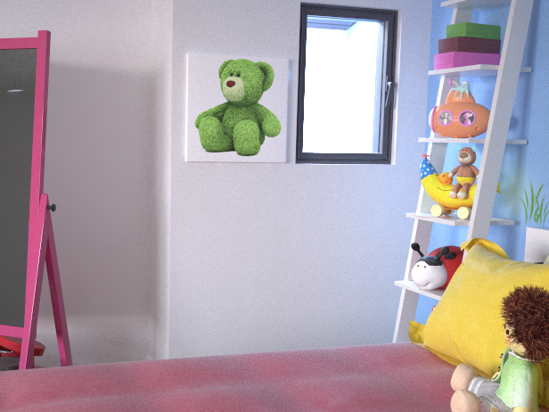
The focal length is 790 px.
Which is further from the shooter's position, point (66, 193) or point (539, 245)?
point (66, 193)

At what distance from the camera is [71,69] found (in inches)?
135

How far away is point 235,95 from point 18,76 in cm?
89

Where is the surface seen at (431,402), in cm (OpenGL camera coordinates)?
(39, -49, -199)

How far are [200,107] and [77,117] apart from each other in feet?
1.95

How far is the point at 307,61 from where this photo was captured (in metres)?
3.52

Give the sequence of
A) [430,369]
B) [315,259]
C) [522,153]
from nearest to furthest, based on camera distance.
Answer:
[430,369] < [522,153] < [315,259]

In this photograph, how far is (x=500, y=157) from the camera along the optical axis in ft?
9.81

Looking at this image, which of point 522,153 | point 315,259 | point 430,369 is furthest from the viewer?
point 315,259

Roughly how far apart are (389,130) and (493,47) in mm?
645

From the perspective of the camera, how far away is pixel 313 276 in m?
3.56

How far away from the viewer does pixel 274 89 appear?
11.1 feet

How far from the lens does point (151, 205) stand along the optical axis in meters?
3.58

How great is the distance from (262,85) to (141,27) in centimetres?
64

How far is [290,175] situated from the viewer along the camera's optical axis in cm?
347

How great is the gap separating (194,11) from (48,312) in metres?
1.47

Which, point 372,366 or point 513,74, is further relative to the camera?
point 513,74

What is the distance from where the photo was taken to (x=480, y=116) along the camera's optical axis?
3.07 meters

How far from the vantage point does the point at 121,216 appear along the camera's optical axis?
3.57m

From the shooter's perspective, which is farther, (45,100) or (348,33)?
(348,33)

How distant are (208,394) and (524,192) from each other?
1.68m

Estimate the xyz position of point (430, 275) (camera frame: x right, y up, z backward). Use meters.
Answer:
(0.59, -0.26, -3.04)

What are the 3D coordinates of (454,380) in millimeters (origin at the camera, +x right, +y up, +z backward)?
(457, -443, -2021)
